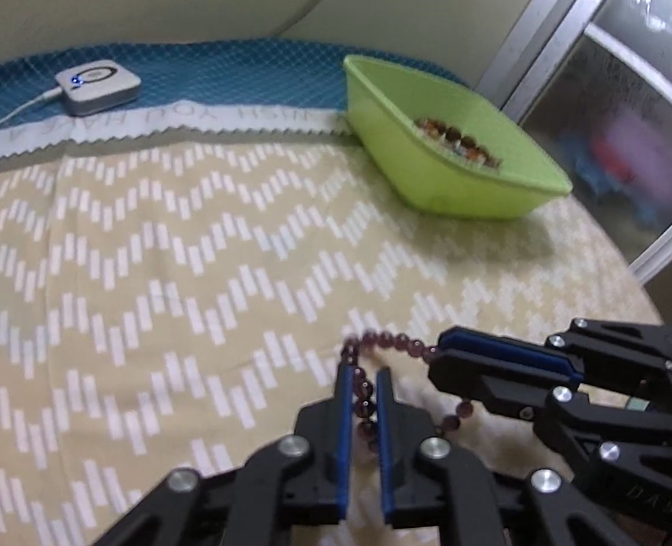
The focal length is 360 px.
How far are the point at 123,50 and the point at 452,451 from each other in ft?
1.32

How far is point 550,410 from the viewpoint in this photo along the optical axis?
9.5cm

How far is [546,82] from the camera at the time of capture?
0.48m

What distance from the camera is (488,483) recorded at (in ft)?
0.20

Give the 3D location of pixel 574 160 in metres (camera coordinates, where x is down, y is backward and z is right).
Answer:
(-0.207, -0.505, 0.414)

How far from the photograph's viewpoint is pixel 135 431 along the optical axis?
0.10m

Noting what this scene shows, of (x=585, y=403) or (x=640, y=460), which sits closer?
(x=640, y=460)

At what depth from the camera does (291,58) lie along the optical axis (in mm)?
352

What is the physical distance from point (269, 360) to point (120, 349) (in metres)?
0.06

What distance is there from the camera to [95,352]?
10.9 centimetres

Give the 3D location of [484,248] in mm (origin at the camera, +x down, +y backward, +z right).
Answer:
(-18, -228, 100)

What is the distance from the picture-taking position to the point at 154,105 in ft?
0.71

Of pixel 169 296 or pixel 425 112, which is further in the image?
pixel 425 112

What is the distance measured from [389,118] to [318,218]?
0.08 metres

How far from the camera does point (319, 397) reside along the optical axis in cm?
12.9

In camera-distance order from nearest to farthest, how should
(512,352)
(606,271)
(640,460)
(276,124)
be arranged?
(640,460) < (512,352) < (276,124) < (606,271)

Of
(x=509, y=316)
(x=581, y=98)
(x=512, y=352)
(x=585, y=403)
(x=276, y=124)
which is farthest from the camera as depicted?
(x=581, y=98)

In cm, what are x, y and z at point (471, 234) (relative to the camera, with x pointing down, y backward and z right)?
(-2.8, -23.4, 9.3)

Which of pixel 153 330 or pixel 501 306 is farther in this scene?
pixel 501 306

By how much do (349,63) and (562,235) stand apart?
251mm

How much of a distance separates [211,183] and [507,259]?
19.8cm

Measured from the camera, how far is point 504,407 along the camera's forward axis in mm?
105

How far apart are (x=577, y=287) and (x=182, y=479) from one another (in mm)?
304
